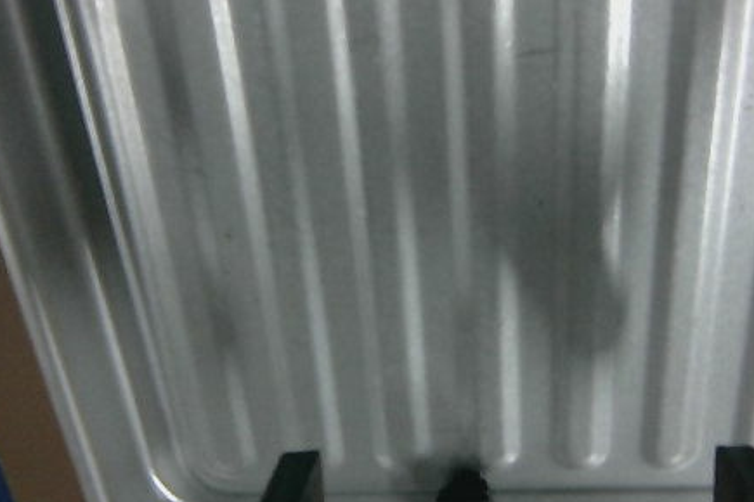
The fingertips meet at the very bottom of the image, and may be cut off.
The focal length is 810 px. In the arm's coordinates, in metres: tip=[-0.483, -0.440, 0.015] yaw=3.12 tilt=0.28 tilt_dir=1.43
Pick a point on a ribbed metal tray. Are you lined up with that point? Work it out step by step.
Ribbed metal tray: at (531, 128)
Where the gripper would land: (511, 401)
Error right in the image ≈ 0.004 m
Error up in the image ≈ 0.066 m
Image right, in the arm's axes = (cos(yaw), sin(yaw)) = (cos(3.12), sin(3.12)) = (-1.000, 0.022)
Image up, in the arm's axes = (-sin(yaw), cos(yaw)) = (-0.022, -1.000)
Move = error right × image right + error up × image up = 0.004 × (-1.000, 0.022) + 0.066 × (-0.022, -1.000) = (-0.005, -0.066) m
Target = tip + move = (-0.483, -0.440) + (-0.005, -0.066) = (-0.488, -0.506) m
Distance to move = √((-0.005)² + (-0.066)²) = 0.066 m
Lined up (within 0.02 m)? 0.066 ≥ 0.02, so no
